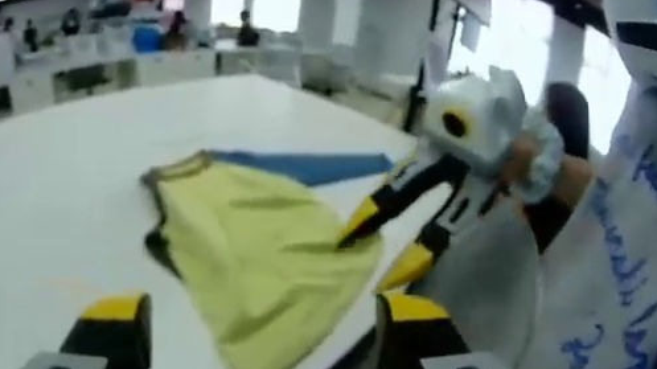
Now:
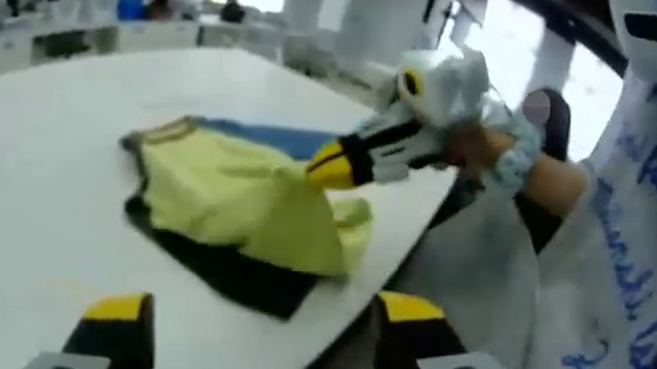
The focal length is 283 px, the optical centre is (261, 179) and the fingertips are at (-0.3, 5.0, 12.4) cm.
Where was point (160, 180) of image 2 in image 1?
[177, 215]
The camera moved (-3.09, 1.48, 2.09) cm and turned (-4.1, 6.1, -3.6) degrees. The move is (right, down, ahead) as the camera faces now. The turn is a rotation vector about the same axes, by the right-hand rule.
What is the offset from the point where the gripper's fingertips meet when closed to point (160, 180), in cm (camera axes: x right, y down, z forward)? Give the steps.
In image 1: (177, 215)
Lens distortion: small
Corrected for the turn = (177, 215) rotated by (4.1, -6.1, 3.6) degrees = (142, 189)
Disparity in x = 142 - 160 = -18 px
Pixels from centre = 142 - 261 = -119 px
Depth = (focal length * move right - pixels from centre * move ahead) / disparity = (283 * (-3.09) - (-119) * 2.09) / (-18) = (-874.47 - (-248.71)) / (-18) = -625.76 / (-18) = 34.8 cm
Right of the camera: about -12.9 cm
Down from the camera: about 0.1 cm
From the fingertips = (right, down, depth) - fingertips = (-12.9, 0.1, 34.8) - (-0.3, 5.0, 12.4) = (-12.6, -4.9, 22.4) cm
Would closing now pinch that exact spot? no
